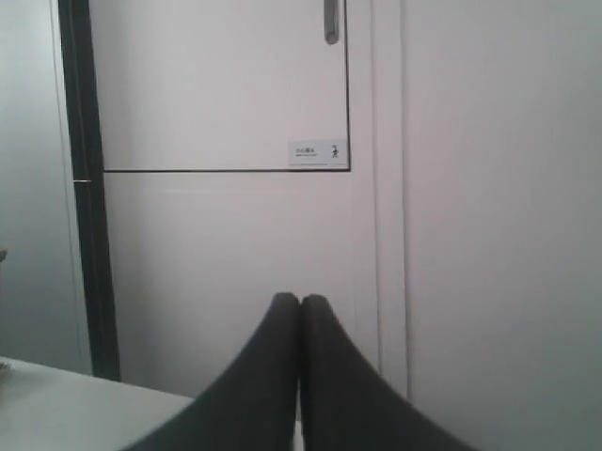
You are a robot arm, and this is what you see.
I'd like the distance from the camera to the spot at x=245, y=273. around 124.1 cm
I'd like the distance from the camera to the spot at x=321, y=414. around 6.7 cm
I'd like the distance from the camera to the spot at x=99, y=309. around 139.1 cm
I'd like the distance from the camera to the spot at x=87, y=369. around 134.6 cm
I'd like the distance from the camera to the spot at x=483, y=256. around 98.6 cm
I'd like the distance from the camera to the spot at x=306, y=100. around 112.4 cm
